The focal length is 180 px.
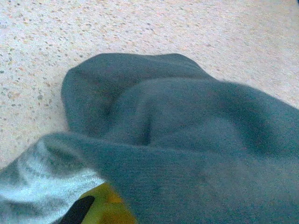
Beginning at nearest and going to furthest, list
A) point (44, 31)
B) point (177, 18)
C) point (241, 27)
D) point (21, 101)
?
point (21, 101) < point (44, 31) < point (177, 18) < point (241, 27)

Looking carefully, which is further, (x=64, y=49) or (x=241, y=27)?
(x=241, y=27)

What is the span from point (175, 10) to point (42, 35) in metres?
0.198

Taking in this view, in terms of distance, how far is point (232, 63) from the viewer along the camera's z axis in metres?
0.310

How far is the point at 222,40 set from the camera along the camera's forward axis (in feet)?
1.035

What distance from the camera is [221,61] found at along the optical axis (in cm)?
29.9

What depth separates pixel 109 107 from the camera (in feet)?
0.654

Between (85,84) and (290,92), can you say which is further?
(290,92)

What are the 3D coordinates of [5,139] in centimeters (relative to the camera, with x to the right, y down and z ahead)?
(-12.4, 2.4, 15.4)

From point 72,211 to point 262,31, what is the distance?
465 mm

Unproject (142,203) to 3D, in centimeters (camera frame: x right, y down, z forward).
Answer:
(-0.2, 3.1, 6.1)

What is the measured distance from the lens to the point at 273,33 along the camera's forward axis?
0.396m

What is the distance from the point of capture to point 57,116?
17.6 cm

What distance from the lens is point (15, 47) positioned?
17.6 cm

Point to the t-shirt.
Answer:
(187, 140)

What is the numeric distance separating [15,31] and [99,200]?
0.200 meters

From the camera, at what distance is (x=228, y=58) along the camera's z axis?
0.308m

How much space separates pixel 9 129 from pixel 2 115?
0.046ft
